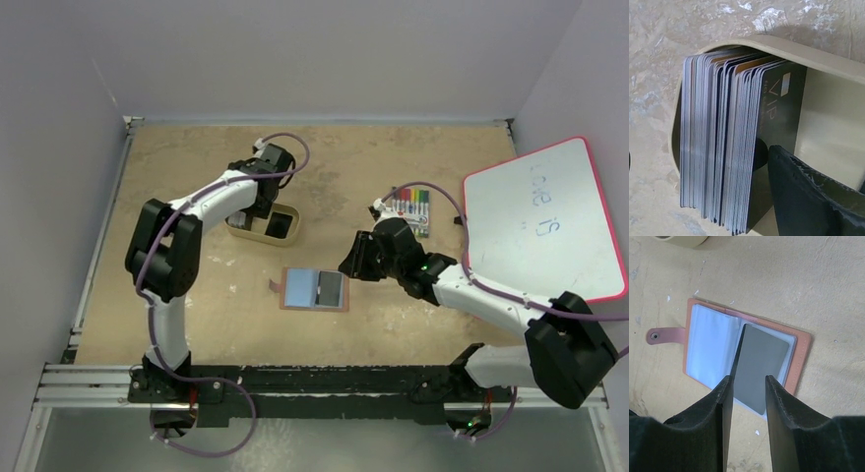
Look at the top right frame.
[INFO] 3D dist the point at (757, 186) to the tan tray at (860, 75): 72 millimeters
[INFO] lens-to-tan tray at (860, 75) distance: 148 millimeters
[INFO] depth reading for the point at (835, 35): 164 millimeters
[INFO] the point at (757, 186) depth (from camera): 150 millimeters
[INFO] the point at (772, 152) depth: 141 millimeters
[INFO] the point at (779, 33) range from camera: 174 millimeters
